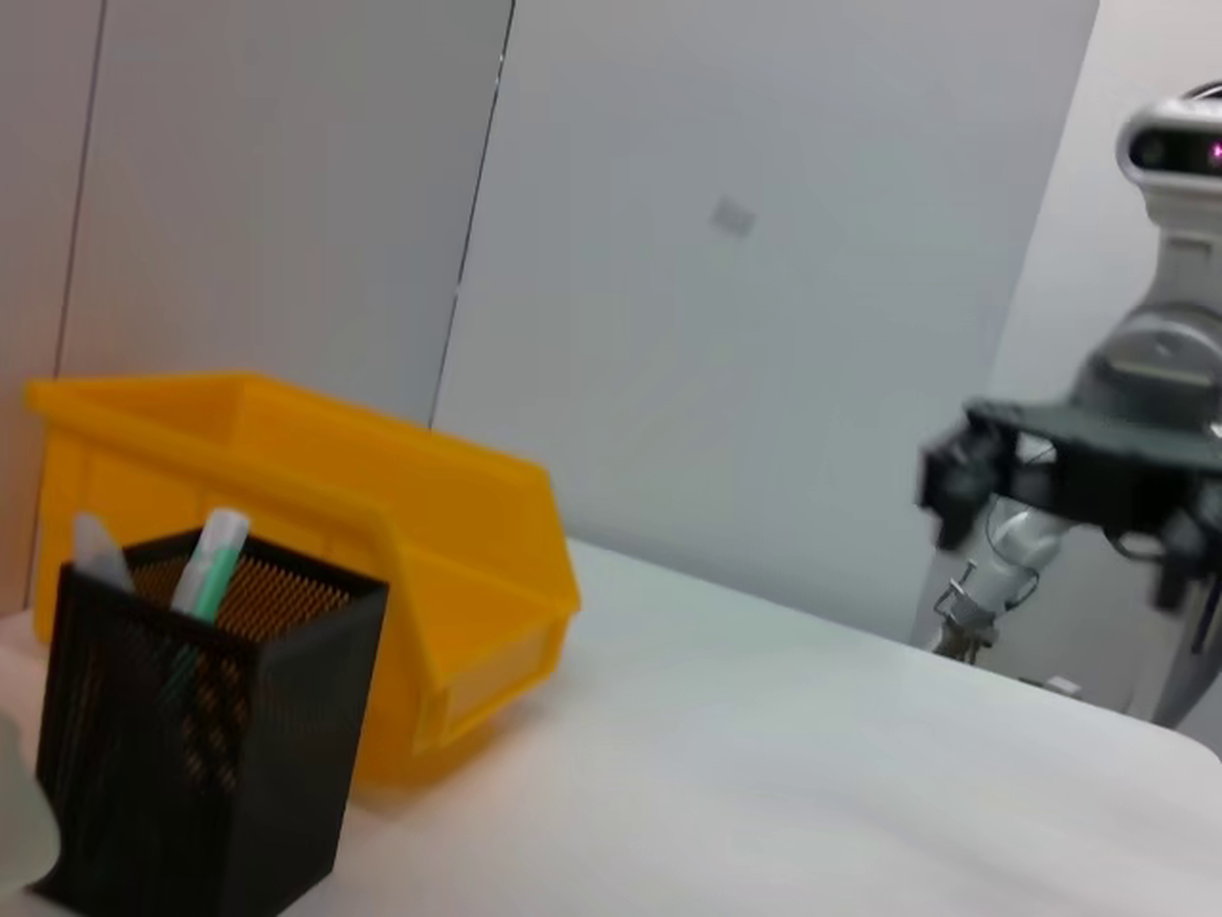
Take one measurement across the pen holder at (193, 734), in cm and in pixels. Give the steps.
Actual span ≈ 9.7 cm
Opposite edges: (43, 712), (356, 752)
Span in pixels = sqrt((356 - 43)^2 + (752 - 712)^2) = 316 px
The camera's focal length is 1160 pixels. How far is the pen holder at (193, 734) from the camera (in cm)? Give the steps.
Distance = focal length * actual span / span in pixels = 1160 * 9.7 / 316 = 35.6 cm
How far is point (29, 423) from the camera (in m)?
0.53
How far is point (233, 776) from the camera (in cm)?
33.5
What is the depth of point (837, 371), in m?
0.85
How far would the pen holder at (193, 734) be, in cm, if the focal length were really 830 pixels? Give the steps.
Distance = focal length * actual span / span in pixels = 830 * 9.7 / 316 = 25.5 cm
